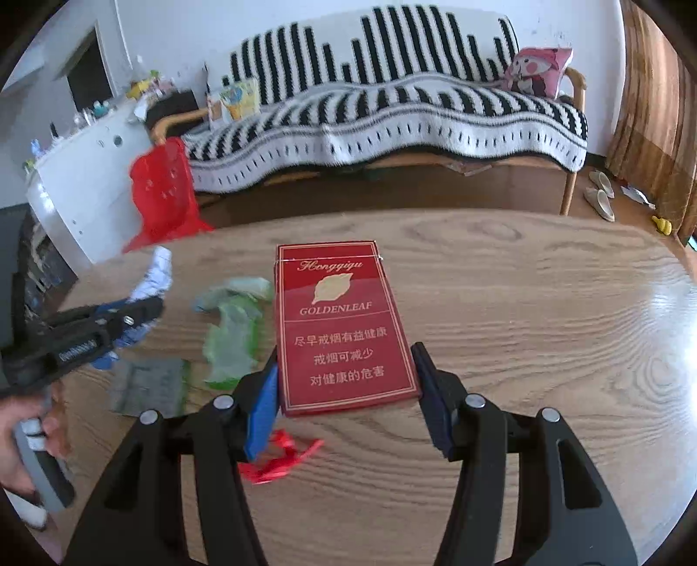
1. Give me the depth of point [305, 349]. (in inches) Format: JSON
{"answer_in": 4.1}
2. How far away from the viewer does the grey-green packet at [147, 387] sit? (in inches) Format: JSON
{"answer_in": 6.6}
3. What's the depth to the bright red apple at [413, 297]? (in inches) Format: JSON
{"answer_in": null}
